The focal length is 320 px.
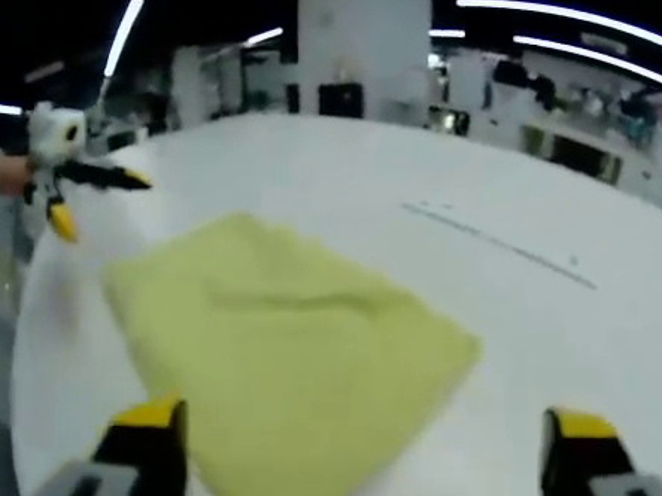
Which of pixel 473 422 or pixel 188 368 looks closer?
pixel 473 422

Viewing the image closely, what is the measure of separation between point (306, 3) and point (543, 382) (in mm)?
3562

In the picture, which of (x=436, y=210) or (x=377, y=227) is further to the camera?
(x=436, y=210)

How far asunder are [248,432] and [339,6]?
323.7 cm

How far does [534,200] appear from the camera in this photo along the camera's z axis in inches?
19.12

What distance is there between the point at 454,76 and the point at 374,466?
2.552m

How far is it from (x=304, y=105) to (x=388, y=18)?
4.127 feet

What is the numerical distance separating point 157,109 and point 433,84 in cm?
422.4

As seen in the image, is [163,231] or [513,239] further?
[163,231]

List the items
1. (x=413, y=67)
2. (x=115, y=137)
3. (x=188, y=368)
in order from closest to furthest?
(x=188, y=368)
(x=413, y=67)
(x=115, y=137)

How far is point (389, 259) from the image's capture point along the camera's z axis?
33.6 centimetres

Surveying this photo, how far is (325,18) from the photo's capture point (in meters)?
2.461

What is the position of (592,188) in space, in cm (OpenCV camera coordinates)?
(65.6, -16.4, 57.9)

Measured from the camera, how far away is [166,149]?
1.041 meters

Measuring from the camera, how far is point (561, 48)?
3.611m

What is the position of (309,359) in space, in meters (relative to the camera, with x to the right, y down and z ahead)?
(-0.017, 0.081, 0.218)

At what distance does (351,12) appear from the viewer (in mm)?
2282

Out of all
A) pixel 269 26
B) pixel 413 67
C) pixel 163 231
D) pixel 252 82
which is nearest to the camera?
pixel 163 231

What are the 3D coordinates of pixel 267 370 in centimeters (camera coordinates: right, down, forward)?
(-4.7, 8.8, 21.2)

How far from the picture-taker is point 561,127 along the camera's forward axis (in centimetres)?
176.9

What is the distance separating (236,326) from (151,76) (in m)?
5.848

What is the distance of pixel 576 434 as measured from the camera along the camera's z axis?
6.2 centimetres

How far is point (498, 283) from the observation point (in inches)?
11.33
